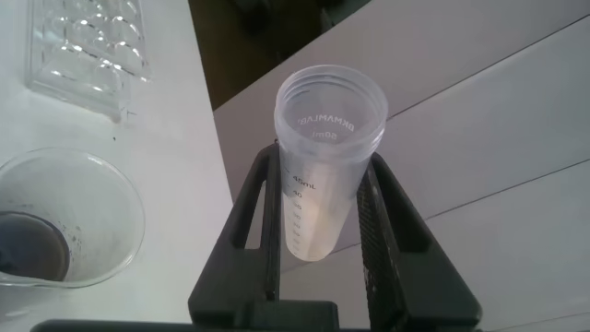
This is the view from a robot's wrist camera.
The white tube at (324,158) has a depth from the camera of 95 mm.
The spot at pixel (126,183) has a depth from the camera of 196 mm.
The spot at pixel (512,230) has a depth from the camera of 820 mm.
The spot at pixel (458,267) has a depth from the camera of 828 mm.
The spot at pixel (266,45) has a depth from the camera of 3413 mm.
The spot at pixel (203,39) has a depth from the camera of 2298 mm.
